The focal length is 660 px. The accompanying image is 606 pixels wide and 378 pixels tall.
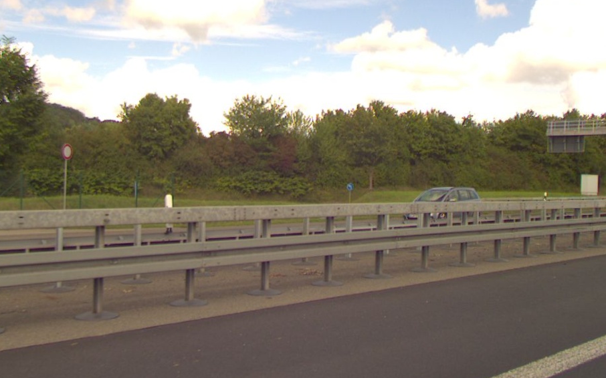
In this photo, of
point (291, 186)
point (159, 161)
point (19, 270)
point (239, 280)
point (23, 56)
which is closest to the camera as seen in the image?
point (19, 270)

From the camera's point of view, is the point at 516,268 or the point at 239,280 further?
the point at 516,268

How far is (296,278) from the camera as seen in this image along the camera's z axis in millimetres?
10991

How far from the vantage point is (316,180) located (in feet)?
257

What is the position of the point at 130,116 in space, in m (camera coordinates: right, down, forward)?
(-18.92, -7.62, 71.28)

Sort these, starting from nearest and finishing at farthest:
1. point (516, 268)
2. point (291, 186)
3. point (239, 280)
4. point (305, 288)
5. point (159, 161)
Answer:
point (305, 288)
point (239, 280)
point (516, 268)
point (159, 161)
point (291, 186)

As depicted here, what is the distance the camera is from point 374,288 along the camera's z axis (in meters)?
9.79

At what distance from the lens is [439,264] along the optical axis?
13.1 m

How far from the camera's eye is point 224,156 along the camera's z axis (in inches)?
2891

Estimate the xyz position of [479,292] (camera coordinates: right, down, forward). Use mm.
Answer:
(2431, 1389, 9499)

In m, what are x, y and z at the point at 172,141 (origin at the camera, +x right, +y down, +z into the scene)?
(-14.29, -5.02, 71.06)

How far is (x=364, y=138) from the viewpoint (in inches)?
2229

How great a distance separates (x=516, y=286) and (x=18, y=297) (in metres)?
7.20

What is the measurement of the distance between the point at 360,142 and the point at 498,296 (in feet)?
159

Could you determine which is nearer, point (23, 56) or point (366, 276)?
point (366, 276)

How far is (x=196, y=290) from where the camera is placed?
944cm

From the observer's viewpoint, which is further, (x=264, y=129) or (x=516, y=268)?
(x=264, y=129)

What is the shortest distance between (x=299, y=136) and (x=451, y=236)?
215ft

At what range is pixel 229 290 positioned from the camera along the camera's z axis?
957cm

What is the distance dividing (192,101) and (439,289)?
6526 cm

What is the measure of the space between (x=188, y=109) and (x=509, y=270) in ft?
208

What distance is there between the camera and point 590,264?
1298 centimetres

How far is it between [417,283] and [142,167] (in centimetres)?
6242
